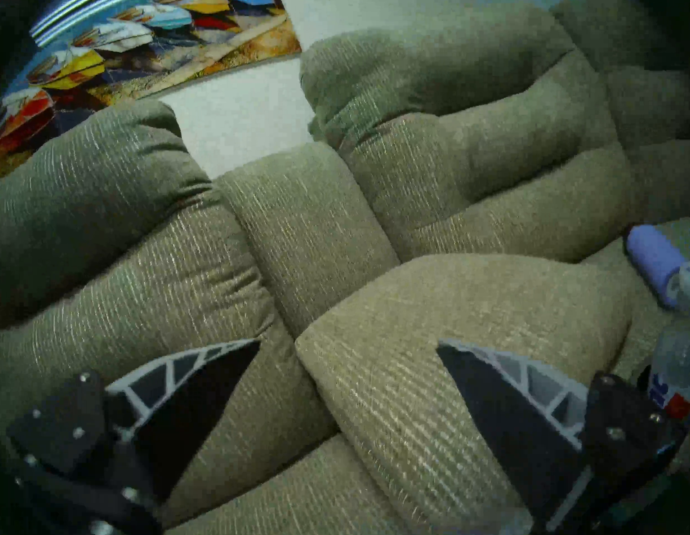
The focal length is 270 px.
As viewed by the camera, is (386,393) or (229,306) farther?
(229,306)

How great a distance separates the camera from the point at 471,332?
0.799ft

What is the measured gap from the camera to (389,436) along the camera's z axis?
19.4 centimetres

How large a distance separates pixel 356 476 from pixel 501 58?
32.97 inches

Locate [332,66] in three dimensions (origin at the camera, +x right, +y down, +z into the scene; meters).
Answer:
(-0.027, -0.415, 0.522)

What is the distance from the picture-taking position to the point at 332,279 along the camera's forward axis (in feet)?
1.764

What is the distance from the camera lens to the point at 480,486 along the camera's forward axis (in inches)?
5.82

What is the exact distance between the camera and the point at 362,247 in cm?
57.6

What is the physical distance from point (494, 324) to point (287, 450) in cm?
33.1

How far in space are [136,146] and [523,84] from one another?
81.4 centimetres

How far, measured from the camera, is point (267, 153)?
810 millimetres

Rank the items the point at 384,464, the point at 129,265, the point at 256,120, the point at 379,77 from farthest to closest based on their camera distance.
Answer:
the point at 256,120, the point at 379,77, the point at 129,265, the point at 384,464

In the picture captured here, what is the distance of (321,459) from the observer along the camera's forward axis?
1.158ft

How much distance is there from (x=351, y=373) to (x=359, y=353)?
25mm

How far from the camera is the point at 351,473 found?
0.318m

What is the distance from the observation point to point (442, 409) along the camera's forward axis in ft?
0.619

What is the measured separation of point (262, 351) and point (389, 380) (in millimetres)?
220

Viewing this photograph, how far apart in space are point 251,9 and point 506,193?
94.6 centimetres

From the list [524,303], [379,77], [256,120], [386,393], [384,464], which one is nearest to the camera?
[384,464]

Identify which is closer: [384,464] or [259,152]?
[384,464]

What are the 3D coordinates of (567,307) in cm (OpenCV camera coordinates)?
(20.6, 3.7, 22.5)

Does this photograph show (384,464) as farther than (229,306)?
No

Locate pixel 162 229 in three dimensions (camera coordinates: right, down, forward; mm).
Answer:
(-272, -56, 381)
